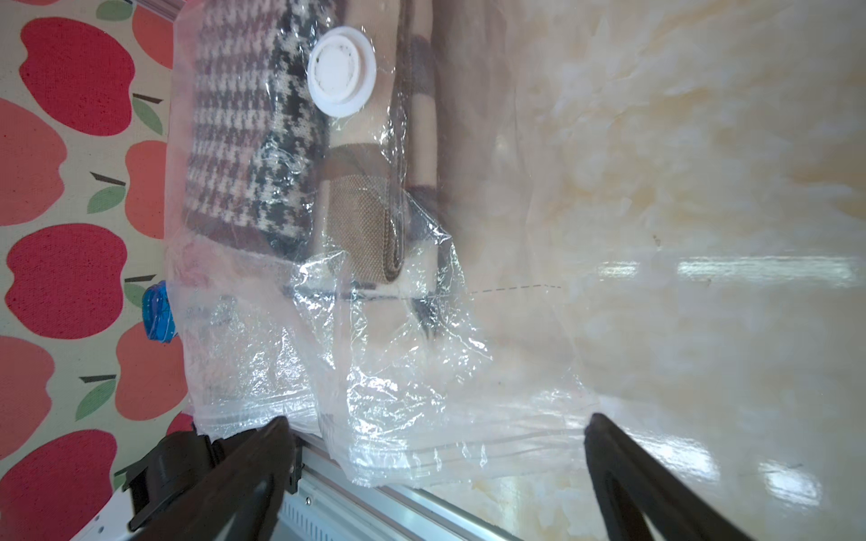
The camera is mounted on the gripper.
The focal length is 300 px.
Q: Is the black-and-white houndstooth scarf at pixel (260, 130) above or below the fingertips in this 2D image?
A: above
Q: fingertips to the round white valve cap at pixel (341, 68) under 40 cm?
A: yep
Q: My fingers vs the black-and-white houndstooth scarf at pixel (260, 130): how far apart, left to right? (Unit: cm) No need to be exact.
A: 13 cm to the left
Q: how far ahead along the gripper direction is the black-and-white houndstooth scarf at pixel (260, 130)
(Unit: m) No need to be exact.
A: 0.18 m
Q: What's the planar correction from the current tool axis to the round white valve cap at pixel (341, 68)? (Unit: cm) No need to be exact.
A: 6 cm to the left, then 11 cm up
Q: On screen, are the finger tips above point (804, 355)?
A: nope
